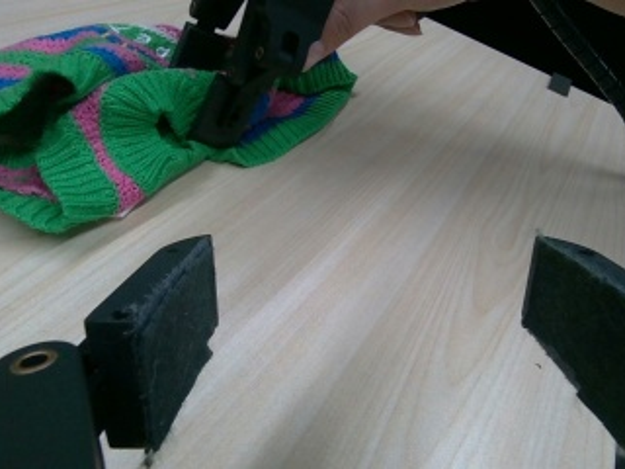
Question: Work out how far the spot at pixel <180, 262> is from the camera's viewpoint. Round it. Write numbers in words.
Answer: Three inches

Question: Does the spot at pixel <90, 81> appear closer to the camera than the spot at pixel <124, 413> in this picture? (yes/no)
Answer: No

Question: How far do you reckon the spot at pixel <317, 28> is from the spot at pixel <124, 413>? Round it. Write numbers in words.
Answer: Six inches

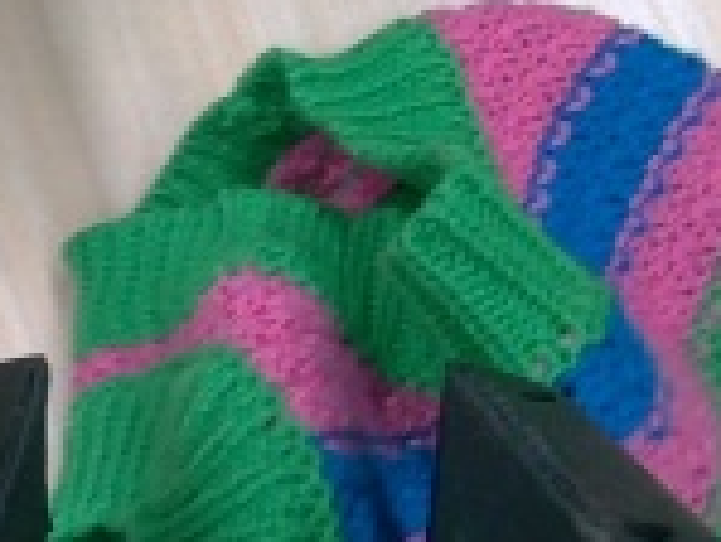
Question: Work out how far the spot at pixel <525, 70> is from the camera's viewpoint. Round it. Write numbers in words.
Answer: Six inches

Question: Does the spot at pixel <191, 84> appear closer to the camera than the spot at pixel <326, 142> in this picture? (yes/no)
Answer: No

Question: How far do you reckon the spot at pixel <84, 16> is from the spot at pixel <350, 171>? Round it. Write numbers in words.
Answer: Three inches

